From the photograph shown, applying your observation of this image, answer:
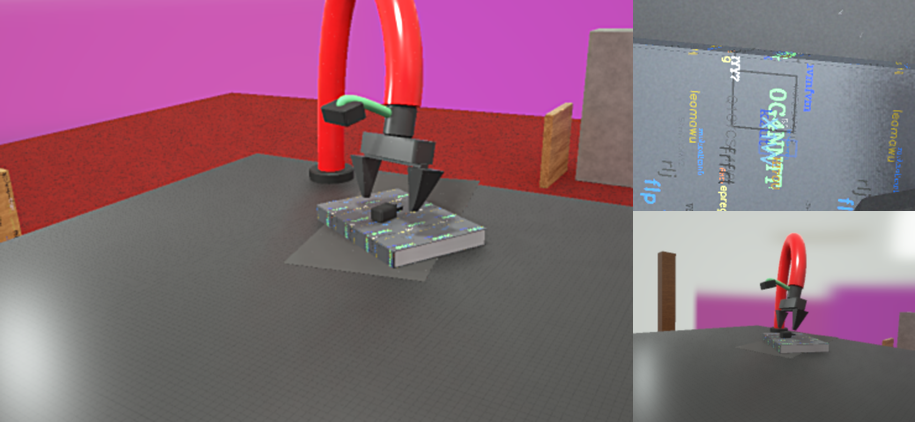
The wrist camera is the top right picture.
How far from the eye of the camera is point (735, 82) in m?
0.166

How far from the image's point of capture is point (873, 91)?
0.158 meters

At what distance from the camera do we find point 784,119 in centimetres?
16.5

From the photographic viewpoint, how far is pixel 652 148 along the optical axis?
175 mm

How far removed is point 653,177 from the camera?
17.6cm

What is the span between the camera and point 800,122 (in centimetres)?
16.4

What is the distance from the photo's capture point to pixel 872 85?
6.22 inches

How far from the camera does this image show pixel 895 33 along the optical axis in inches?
7.04
